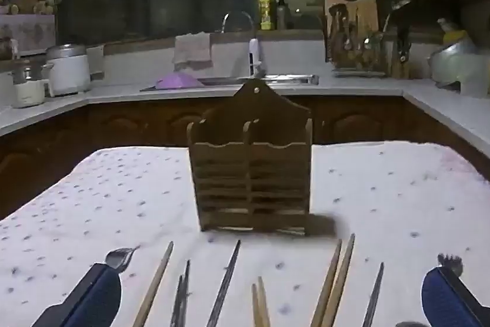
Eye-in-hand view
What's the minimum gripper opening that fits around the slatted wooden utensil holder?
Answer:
5.6 inches
